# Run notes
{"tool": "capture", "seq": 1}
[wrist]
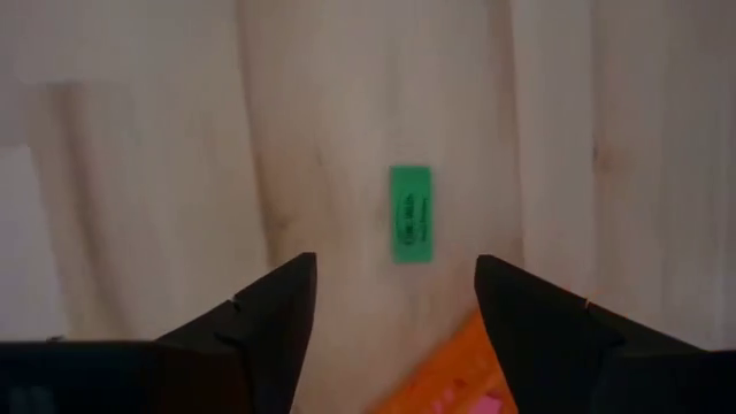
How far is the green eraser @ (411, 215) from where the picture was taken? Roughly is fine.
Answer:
approx. 196mm
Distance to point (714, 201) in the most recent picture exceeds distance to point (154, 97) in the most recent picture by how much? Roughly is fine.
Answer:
approx. 65mm
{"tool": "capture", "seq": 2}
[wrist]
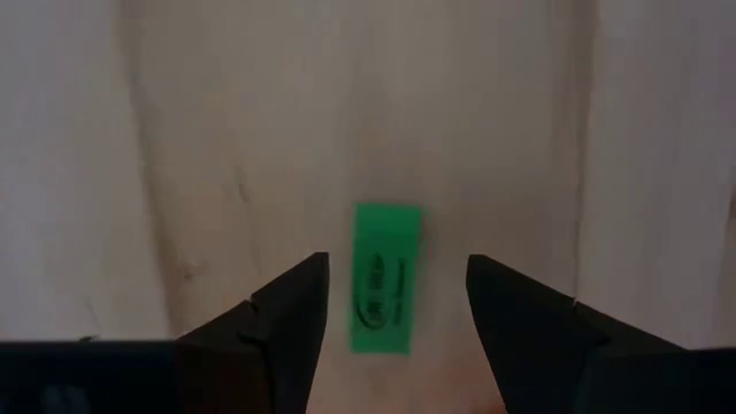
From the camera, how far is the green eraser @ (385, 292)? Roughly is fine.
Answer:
approx. 124mm
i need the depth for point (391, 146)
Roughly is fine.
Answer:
approx. 120mm
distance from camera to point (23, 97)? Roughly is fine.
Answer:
approx. 117mm
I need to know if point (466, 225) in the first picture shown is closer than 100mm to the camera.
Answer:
nope
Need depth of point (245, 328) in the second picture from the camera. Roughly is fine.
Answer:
approx. 64mm
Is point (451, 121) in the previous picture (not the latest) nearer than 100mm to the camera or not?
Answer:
nope
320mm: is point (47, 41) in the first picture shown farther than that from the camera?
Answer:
nope
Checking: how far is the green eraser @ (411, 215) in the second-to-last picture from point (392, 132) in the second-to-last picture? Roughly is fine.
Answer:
approx. 44mm
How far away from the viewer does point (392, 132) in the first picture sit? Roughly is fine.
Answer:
approx. 190mm
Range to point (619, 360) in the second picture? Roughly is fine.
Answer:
approx. 52mm
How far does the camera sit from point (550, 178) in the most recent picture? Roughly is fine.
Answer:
approx. 121mm
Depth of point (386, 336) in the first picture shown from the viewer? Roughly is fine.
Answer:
approx. 202mm
